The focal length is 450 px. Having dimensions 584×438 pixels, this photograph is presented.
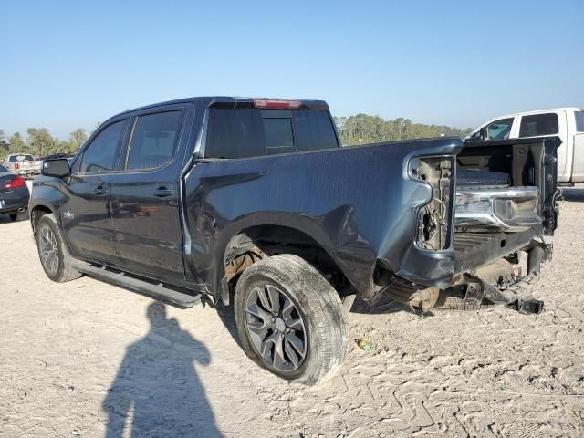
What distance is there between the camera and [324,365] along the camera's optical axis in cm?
280

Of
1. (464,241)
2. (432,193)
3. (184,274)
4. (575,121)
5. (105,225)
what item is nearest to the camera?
(432,193)

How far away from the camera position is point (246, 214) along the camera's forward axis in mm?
3059

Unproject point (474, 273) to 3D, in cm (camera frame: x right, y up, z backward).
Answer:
(123, -37, -301)

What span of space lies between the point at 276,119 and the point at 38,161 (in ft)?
91.8

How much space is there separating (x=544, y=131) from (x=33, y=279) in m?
11.0

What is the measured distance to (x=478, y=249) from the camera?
2.78m

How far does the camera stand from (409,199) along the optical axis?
7.72ft

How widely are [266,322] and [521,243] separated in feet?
6.59

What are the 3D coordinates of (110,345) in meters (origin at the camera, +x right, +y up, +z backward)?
(-1.51, -1.05, -3.73)

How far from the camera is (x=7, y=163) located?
27797 millimetres

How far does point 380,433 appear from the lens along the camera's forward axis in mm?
2479

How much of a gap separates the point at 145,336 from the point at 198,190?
1.45 meters

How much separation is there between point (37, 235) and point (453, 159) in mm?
5340

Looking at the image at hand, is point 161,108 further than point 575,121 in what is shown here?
No

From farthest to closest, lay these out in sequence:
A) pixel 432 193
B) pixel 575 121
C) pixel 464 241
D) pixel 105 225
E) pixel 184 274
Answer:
1. pixel 575 121
2. pixel 105 225
3. pixel 184 274
4. pixel 464 241
5. pixel 432 193

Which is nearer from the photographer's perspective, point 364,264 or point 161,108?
point 364,264

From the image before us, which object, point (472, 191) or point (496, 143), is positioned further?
point (496, 143)

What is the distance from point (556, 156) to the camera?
3576mm

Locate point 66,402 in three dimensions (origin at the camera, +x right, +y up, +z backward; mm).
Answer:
(-1465, -1193, -2904)

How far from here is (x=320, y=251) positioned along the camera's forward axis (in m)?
3.21

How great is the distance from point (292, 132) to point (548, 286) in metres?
3.14

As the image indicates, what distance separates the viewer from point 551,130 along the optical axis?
10695mm
